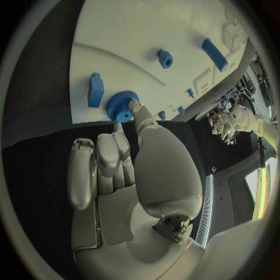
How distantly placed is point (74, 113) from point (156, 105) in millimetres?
180

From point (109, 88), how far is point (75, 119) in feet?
0.257

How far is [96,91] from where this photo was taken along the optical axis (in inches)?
2.48

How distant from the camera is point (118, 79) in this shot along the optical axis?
90mm

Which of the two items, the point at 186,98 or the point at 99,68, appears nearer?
the point at 99,68

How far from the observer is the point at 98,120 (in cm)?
14.8

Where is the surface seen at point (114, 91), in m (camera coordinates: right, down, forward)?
(-0.035, -0.058, 0.105)

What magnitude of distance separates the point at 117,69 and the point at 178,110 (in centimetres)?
26.3

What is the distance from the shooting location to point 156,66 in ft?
0.254

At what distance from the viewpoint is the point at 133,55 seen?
0.192 ft

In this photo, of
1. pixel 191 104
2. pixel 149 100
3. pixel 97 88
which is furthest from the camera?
pixel 191 104

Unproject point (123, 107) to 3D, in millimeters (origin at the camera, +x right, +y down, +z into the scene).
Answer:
(-22, -42, 119)

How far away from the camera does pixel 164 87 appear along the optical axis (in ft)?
0.450

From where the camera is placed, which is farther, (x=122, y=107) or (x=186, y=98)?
(x=186, y=98)

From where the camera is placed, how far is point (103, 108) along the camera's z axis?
0.125 meters

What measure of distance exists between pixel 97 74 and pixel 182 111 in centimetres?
28.3

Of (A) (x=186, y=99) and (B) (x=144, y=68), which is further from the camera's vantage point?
(A) (x=186, y=99)

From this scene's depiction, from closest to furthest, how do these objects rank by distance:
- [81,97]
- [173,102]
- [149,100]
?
[81,97] < [149,100] < [173,102]

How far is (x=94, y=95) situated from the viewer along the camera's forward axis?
0.215 feet

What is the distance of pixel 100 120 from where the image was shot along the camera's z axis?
15.2cm

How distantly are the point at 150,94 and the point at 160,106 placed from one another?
68 millimetres

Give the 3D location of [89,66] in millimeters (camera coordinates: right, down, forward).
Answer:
(-50, -61, 59)

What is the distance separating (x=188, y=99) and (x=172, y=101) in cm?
8.4
